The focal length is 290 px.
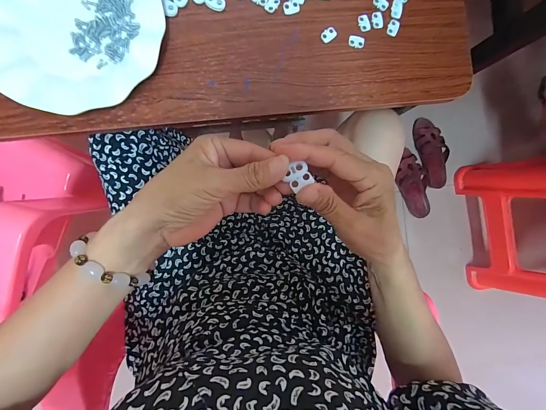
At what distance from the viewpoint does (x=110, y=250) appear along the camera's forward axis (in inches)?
8.41

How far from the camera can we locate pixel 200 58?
32.6 centimetres

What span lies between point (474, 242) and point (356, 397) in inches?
37.77

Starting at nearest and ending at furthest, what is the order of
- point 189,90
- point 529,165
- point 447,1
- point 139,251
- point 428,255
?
point 139,251, point 189,90, point 447,1, point 529,165, point 428,255

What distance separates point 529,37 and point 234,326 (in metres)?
0.531

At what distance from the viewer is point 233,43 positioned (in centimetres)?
33.0

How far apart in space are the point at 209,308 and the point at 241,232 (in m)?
0.168

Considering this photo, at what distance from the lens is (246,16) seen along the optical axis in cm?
33.1

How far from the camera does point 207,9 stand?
1.065 feet

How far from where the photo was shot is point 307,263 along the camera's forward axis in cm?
45.0

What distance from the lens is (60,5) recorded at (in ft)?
0.997

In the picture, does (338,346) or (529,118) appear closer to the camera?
(338,346)

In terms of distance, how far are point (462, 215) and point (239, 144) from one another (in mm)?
975

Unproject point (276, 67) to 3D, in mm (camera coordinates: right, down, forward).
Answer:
(5, -161, 335)

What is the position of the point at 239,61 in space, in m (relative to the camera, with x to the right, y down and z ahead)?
(-0.039, -0.165, 0.332)

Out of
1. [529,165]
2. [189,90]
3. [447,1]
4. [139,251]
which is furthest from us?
[529,165]

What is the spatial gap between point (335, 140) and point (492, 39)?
379 mm

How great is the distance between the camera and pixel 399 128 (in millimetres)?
478

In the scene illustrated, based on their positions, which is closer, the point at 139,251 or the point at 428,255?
the point at 139,251

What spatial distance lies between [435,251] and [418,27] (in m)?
0.870

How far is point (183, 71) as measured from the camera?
323mm

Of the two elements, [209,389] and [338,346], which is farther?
[338,346]

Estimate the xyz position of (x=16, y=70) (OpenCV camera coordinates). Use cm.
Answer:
(-26.5, -13.9, 29.7)
